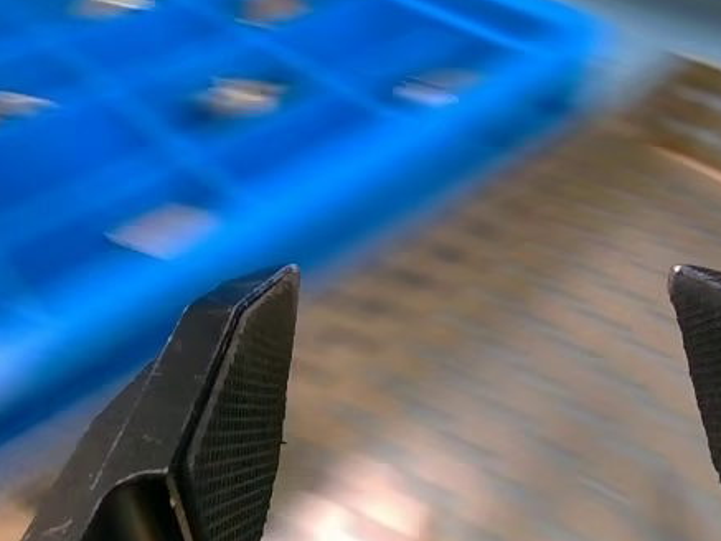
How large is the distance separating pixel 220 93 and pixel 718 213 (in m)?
0.180

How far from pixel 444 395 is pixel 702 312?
0.088 meters

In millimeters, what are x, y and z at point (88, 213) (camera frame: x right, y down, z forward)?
(-81, -17, 200)

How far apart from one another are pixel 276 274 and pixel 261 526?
34 millimetres

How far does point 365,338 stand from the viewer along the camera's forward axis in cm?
18.4

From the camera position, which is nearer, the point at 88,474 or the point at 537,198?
the point at 88,474

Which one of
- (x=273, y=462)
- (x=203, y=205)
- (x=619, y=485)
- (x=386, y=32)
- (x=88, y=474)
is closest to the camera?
(x=88, y=474)

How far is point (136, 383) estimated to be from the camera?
0.073m

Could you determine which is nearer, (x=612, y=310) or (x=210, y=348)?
(x=210, y=348)

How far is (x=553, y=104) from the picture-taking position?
0.218 meters

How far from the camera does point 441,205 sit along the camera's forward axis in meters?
0.212

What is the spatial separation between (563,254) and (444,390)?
2.50 inches

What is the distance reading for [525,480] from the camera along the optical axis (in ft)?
0.511

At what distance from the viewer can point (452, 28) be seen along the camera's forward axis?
24.3 cm

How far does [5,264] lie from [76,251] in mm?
18

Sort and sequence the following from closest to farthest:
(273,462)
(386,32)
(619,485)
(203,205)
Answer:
(273,462), (619,485), (203,205), (386,32)

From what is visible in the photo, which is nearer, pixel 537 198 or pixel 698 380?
pixel 698 380

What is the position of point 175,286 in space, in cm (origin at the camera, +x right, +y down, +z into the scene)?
(-4.2, 0.3, 15.1)

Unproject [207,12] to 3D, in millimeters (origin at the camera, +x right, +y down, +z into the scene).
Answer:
(-60, -102, 255)

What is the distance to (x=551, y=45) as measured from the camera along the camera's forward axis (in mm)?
210

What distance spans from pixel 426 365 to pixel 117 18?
0.604 feet

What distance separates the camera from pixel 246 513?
0.078 m

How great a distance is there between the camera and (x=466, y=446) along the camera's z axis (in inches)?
6.40
